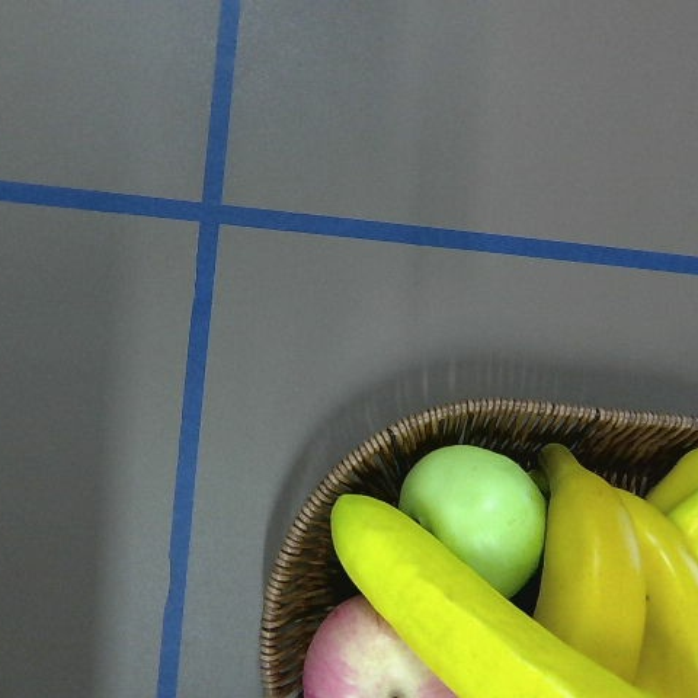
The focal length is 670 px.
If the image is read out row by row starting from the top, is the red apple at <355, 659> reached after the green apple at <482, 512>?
Yes.
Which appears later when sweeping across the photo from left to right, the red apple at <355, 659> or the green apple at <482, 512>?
The green apple.
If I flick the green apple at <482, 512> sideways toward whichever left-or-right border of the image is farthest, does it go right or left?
Left.
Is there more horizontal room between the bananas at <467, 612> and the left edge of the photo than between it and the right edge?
Yes.
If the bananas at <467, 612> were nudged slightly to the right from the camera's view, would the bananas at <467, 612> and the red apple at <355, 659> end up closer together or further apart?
Further apart.
